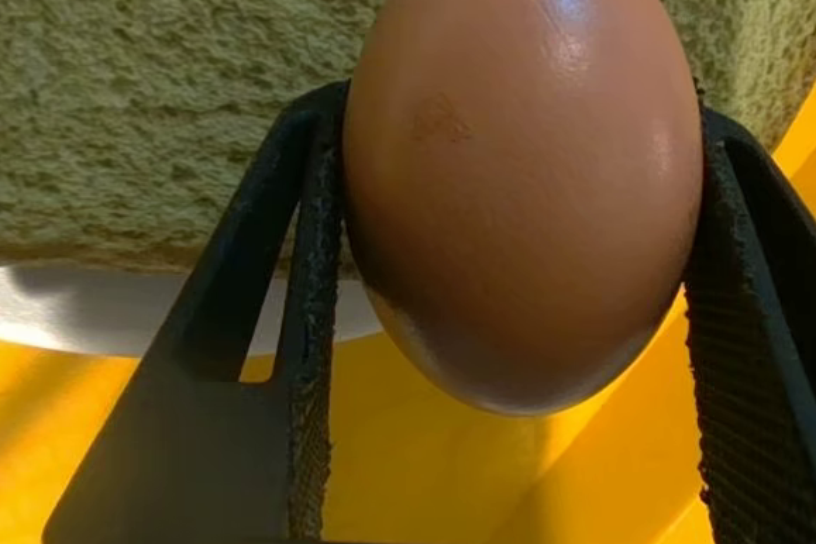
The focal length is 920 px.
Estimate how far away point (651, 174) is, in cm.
9.7
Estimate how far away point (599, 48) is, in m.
0.095
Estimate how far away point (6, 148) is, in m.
0.115
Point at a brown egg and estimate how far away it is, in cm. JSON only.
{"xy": [524, 130], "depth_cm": 9.2}
